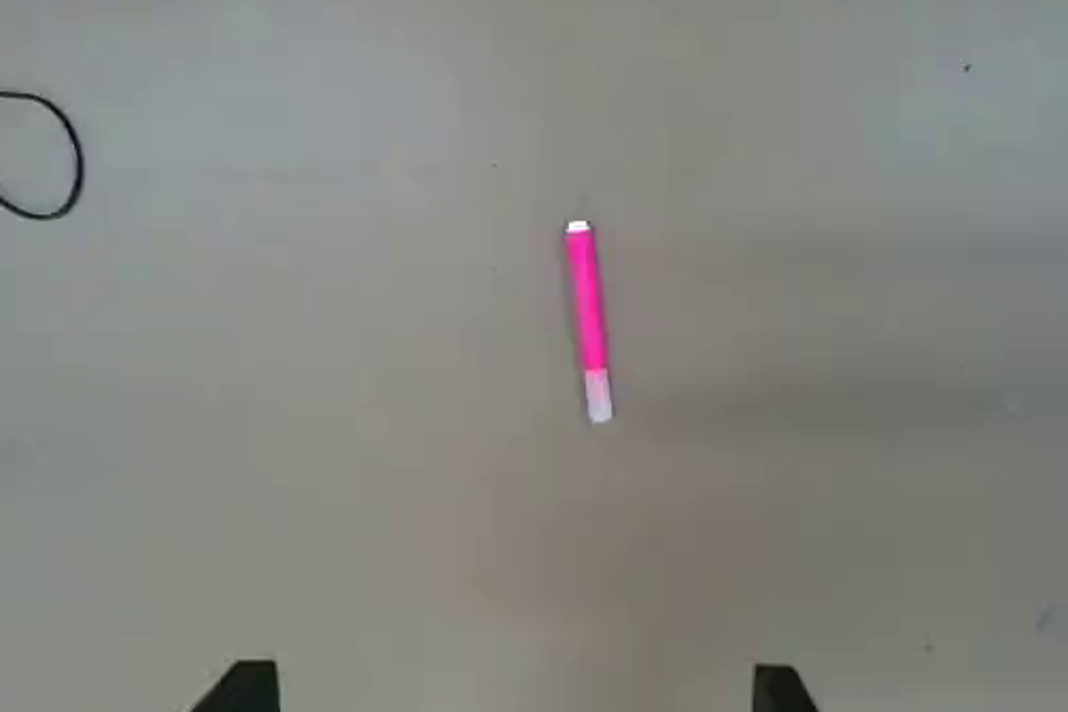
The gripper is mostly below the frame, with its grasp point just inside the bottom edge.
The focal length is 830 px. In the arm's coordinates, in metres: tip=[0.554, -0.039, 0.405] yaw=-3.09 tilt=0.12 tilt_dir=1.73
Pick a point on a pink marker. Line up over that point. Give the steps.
Pink marker: at (582, 245)
Going straight down, the gripper lands at: (554, 340)
Gap right in the image ~ 0.018 m
Gap up in the image ~ 0.063 m
Image right, in the arm's axes = (cos(yaw), sin(yaw)) = (cos(-3.09), sin(-3.09)) = (-0.999, -0.052)
Image up, in the arm's axes = (-sin(yaw), cos(yaw)) = (0.052, -0.999)
Move = gap right * image right + gap up * image up = 0.018 * (-0.999, -0.052) + 0.063 * (0.052, -0.999) = (-0.015, -0.064) m
New position = tip + move = (0.554, -0.039) + (-0.015, -0.064) = (0.539, -0.103) m
Length of the move = sqrt((-0.015)**2 + (-0.064)**2) = 0.066 m
Lined up before the move (within 0.02 m)? 0.066 >= 0.02, so no
